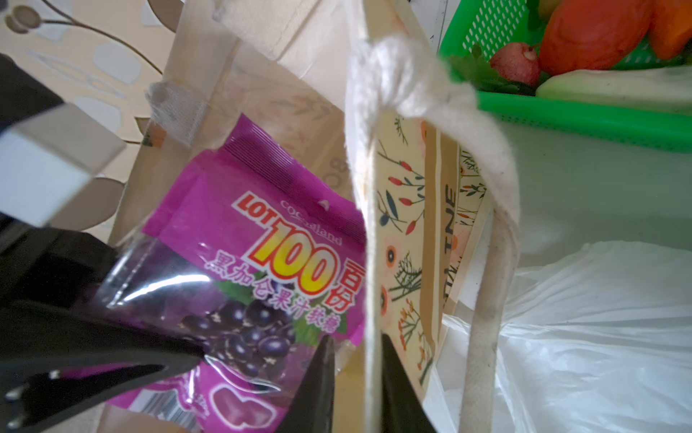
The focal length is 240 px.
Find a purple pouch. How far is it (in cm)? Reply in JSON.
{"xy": [241, 272], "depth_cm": 12.3}
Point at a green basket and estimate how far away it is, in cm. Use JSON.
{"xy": [488, 23], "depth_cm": 26.8}
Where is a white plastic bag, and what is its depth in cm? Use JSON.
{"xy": [594, 348], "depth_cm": 19.2}
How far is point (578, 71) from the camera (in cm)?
22.2
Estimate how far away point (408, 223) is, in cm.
13.9
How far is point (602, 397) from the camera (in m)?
0.194
